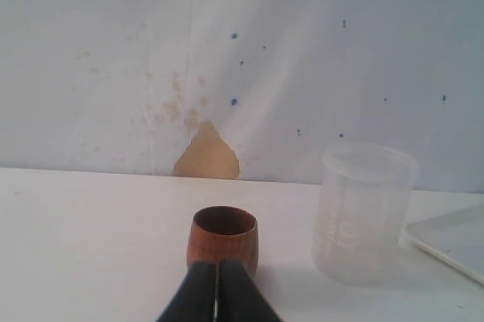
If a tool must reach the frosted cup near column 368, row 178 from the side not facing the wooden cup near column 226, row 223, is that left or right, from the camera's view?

right

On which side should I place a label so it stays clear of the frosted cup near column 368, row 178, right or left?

left

